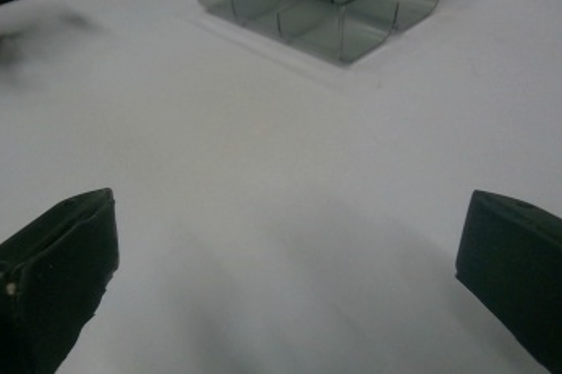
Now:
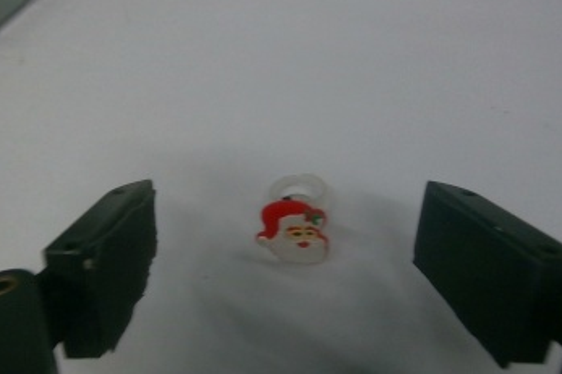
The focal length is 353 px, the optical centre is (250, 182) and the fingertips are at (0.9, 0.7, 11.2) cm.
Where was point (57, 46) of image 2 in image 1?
[408, 80]
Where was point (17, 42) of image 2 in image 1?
[376, 71]
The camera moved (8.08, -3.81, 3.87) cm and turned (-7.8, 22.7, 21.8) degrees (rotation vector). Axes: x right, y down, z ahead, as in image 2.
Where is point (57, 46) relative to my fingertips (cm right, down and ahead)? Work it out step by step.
Same point in image 1: (408, 80)
Lens distortion: small
Corrected for the turn = (408, 80) rotated by (7.8, -22.7, -21.8) degrees = (210, 10)
Shift in x = 210 - 57 = 153 px
Pixels from centre = 210 - 250 = -40 px
Depth = (focal length * move right - pixels from centre * move ahead) / shift = (353 * 8.08 - (-40) * 3.87) / 153 = (2852.24 - (-154.8)) / 153 = 3007.04 / 153 = 19.7 cm
Right of the camera: about -10.9 cm
Down from the camera: about -7.7 cm
Offset = (right, down, depth) - fingertips = (-10.9, -7.7, 19.7) - (0.9, 0.7, 11.2) = (-11.8, -8.4, 8.5) cm
If I closed now, would that point be between the fingertips? no
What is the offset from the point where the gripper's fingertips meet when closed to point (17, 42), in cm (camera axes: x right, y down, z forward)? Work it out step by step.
Same point in image 1: (376, 71)
Lens distortion: small
Corrected for the turn = (376, 71) rotated by (7.8, -22.7, -21.8) degrees = (177, 7)
Shift in x = 177 - 17 = 160 px
Pixels from centre = 177 - 250 = -73 px
Depth = (focal length * move right - pixels from centre * move ahead) / shift = (353 * 8.08 - (-73) * 3.87) / 160 = (2852.24 - (-282.51)) / 160 = 3134.75 / 160 = 19.6 cm
Right of the camera: about -13.1 cm
Down from the camera: about -7.8 cm
Offset = (right, down, depth) - fingertips = (-13.1, -7.8, 19.6) - (0.9, 0.7, 11.2) = (-14.0, -8.5, 8.4) cm
If I closed now, would that point be between the fingertips? no
